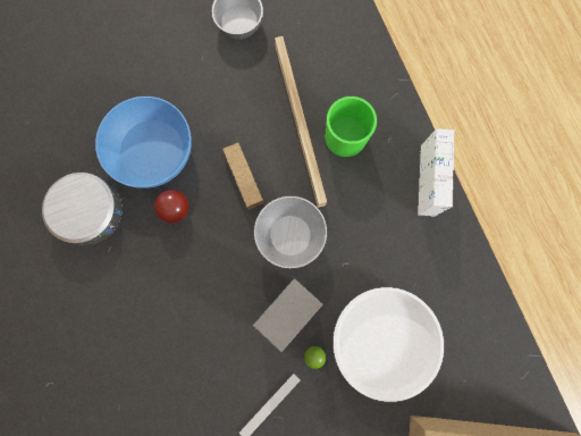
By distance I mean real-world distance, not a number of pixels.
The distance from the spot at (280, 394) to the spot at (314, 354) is 7 centimeters.
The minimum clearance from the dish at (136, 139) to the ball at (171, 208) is 1 centimeter.
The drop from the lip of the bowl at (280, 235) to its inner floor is 3 centimeters.
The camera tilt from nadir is 10°.
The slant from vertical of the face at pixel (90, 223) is 90°.
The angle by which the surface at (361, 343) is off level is 0°.
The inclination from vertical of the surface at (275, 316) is 90°.
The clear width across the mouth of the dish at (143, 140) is 11 centimeters.
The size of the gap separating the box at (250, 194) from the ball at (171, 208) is 6 centimeters.
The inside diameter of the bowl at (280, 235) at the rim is 8 centimeters.
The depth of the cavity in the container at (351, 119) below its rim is 5 centimeters.
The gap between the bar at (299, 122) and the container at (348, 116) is 2 centimeters.
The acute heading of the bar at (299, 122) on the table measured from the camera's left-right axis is 76°.
